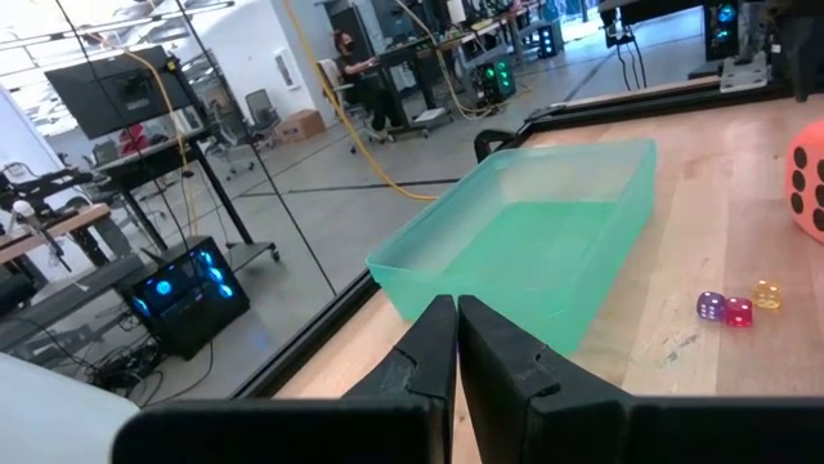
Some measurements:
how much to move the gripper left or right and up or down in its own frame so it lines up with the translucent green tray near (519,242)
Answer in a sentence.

To line the gripper up with the translucent green tray near (519,242) in its own frame, it should move 3.8 inches right and 3.9 inches down.

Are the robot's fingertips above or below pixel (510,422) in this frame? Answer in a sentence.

The robot's fingertips appear above pixel (510,422) in the frame.

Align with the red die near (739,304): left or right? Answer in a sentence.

The red die near (739,304) is positioned to the gripper's right.

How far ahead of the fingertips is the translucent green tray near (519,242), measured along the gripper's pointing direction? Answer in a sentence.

Projected onto the approach axis, the distance from the fingertips to the translucent green tray comes to 12.2 inches.

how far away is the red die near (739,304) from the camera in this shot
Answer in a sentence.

From the lens, the red die near (739,304) is about 10.2 inches away.

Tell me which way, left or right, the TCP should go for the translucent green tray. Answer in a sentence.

Relative to the gripper, the translucent green tray is on the right.

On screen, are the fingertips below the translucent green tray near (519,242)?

Yes.

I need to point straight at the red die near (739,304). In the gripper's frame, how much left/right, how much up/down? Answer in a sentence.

Aligning the claw with the red die near (739,304) in gripper coordinates takes 7.6 inches right and 2.9 inches down.

